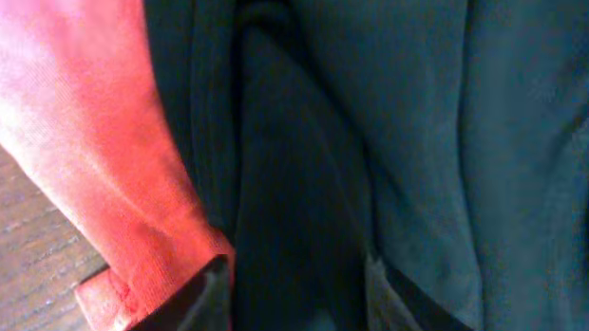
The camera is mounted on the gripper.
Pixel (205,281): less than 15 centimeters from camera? Yes.
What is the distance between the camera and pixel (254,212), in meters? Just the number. 0.096
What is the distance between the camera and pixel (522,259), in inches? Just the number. 5.1
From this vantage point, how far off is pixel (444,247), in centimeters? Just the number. 11.3
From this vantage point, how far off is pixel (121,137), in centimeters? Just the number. 9.8
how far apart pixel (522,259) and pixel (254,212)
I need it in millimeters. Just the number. 116
